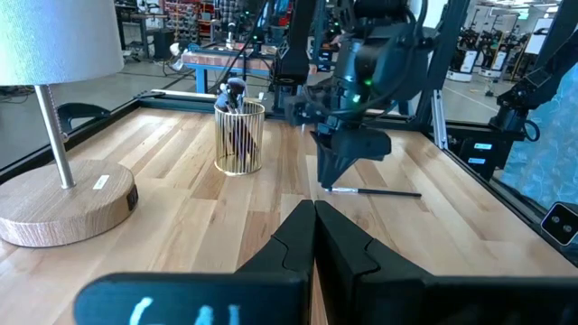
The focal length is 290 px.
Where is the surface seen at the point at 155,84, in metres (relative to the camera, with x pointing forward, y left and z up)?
(3.985, 1.853, 1.110)

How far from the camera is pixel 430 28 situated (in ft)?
1.01

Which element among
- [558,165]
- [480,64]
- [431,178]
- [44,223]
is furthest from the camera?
[480,64]

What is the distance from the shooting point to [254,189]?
0.44 m

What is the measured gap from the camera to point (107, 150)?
0.51m

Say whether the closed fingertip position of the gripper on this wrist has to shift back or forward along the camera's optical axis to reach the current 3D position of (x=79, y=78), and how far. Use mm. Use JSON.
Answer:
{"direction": "forward", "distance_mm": 143}

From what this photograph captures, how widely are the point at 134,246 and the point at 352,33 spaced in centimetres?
34.4

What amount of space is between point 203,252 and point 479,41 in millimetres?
4961

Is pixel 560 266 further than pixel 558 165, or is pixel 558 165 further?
pixel 558 165

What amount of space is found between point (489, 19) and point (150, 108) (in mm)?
4800

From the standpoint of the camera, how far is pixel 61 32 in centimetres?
23.4

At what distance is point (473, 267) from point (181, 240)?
0.34m

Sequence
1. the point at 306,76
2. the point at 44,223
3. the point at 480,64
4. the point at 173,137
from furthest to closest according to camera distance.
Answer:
the point at 480,64 → the point at 306,76 → the point at 173,137 → the point at 44,223

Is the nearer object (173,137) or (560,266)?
(560,266)

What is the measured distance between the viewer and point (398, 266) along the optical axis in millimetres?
60

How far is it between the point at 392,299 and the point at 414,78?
31.1cm

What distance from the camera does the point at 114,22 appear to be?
0.28 m

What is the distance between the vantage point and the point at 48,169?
1.218 ft

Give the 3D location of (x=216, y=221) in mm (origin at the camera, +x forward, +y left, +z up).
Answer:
(367, 94, -71)

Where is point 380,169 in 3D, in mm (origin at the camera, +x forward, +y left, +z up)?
(544, -167, -7)

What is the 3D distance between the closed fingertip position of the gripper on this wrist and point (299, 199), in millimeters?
320

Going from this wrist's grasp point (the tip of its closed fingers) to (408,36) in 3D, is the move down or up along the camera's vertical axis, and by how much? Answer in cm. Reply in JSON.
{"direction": "up", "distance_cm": 14.8}

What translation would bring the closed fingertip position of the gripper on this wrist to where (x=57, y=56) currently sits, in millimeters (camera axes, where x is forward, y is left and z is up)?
(126, 201, 108)

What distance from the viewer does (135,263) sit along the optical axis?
29.7 centimetres

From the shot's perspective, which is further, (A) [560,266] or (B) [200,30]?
(B) [200,30]

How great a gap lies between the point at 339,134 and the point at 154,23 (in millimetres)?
5308

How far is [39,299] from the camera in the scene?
9.93 inches
